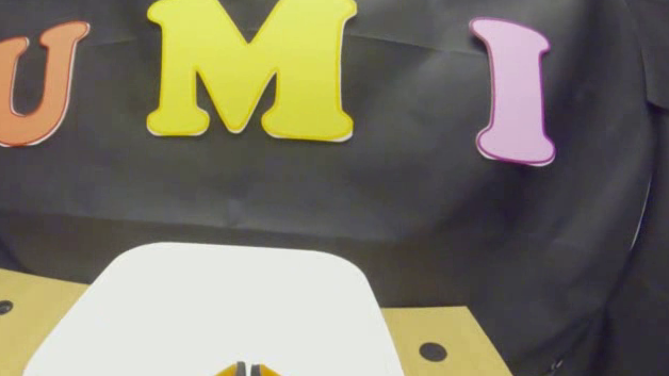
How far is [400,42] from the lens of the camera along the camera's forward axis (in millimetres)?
516

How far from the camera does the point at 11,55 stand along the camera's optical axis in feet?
1.450

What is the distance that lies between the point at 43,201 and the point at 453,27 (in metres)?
0.838

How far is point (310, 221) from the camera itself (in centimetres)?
56.9

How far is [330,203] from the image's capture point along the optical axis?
56.4 cm

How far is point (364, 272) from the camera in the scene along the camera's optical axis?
603mm

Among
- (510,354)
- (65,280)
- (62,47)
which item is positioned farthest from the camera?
(510,354)

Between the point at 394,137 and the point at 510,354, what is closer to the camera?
the point at 394,137

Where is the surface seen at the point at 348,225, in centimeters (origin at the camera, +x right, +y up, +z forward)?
(2.4, -6.8, 57.4)

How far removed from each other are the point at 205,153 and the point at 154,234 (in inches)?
7.52

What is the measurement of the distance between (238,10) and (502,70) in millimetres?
435

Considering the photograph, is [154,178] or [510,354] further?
[510,354]

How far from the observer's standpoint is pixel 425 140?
21.57 inches

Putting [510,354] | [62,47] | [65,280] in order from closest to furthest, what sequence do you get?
[62,47] → [65,280] → [510,354]

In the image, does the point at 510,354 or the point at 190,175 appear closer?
the point at 190,175

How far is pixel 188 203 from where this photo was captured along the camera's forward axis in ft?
1.799

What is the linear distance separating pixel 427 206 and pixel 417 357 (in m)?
0.280

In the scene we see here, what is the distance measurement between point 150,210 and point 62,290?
0.295 meters

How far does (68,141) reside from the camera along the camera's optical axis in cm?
50.0

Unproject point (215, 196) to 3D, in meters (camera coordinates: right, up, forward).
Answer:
(-0.192, -0.012, 0.550)

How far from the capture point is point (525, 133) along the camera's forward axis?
53.6 cm

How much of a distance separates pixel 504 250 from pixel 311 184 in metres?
0.401

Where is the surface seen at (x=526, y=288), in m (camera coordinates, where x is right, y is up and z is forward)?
(0.434, -0.208, 0.651)
